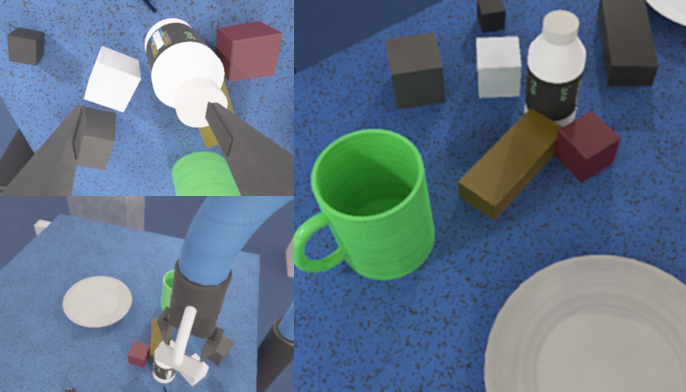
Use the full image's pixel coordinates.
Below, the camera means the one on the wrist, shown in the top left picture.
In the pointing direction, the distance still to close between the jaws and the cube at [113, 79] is 9.2 centimetres.
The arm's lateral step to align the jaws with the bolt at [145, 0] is 1.0 centimetres to the right.
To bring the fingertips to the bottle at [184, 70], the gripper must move 2.9 centimetres to the right, 0.6 centimetres up and 3.9 centimetres forward.
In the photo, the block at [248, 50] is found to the right of the gripper.
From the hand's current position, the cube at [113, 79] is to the left.
